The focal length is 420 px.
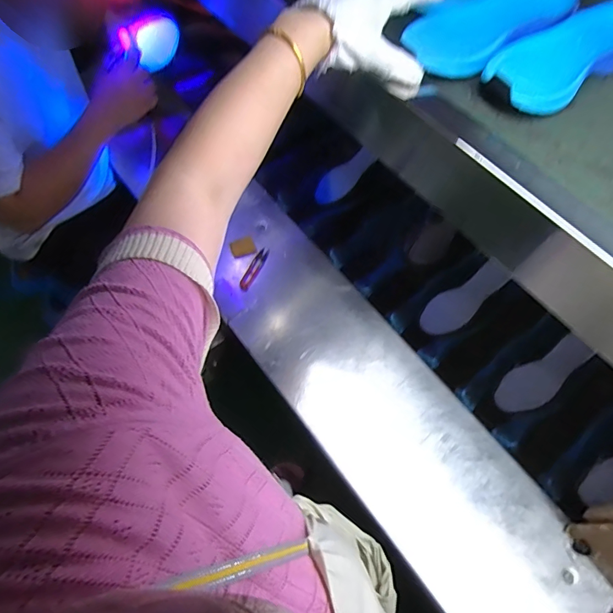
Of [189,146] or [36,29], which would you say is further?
[36,29]

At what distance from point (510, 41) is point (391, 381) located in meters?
0.53

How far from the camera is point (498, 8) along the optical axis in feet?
1.60

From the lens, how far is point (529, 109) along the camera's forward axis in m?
0.42

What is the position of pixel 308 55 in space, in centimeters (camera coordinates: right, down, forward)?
(0.2, -23.9, 38.8)

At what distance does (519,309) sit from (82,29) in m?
1.17

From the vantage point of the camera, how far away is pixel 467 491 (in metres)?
0.68

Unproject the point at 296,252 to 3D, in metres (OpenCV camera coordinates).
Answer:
(-0.022, -0.116, 0.893)

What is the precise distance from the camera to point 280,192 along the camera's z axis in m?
0.99

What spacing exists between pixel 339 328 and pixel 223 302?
229 mm

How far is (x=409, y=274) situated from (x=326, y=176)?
0.31 meters

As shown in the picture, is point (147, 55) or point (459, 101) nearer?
point (459, 101)

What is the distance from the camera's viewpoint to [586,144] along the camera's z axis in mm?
428

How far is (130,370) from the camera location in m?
0.20

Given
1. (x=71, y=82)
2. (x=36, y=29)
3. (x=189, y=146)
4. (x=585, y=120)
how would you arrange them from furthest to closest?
(x=71, y=82)
(x=36, y=29)
(x=585, y=120)
(x=189, y=146)

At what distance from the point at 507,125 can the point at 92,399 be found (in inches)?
18.36

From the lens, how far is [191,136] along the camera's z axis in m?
0.32

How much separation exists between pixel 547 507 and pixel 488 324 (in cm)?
31.9

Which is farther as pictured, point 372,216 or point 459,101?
point 372,216

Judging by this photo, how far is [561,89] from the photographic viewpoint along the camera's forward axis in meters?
0.44

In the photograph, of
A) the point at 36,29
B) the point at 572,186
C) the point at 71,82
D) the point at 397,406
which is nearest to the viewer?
the point at 572,186

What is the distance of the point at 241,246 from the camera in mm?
848

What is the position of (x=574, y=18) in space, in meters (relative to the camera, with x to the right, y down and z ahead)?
(0.320, -0.343, 0.487)
